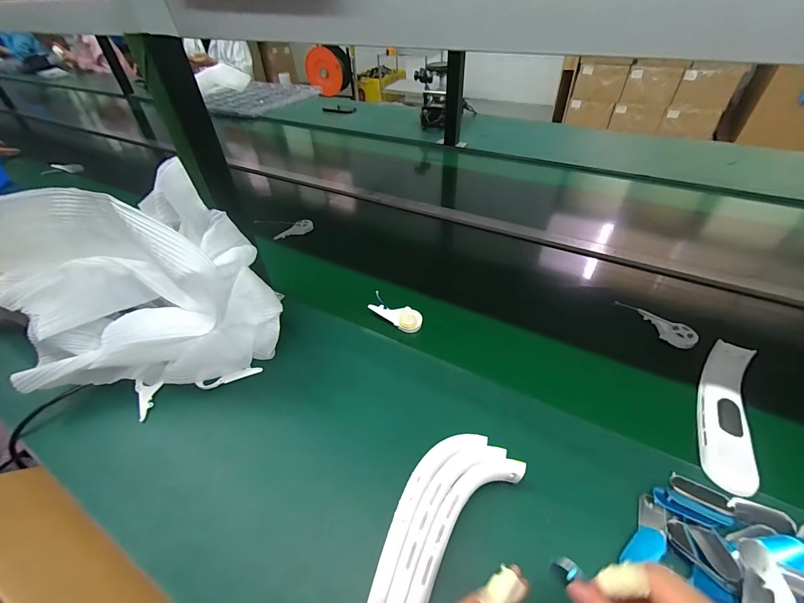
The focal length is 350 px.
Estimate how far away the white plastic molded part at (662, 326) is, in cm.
59.6
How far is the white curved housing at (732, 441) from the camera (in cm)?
44.5
